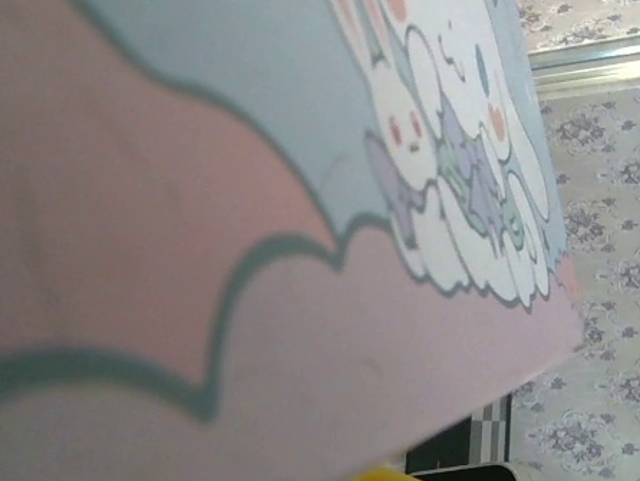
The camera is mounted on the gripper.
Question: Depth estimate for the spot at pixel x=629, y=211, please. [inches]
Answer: About 24.7in from the camera.

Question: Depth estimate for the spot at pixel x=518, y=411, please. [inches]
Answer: About 23.8in from the camera.

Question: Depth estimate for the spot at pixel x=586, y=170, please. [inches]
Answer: About 26.0in from the camera.

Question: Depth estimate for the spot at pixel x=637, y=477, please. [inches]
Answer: About 21.4in from the camera.

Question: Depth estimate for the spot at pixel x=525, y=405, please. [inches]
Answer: About 23.7in from the camera.

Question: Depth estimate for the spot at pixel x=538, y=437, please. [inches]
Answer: About 23.1in from the camera.

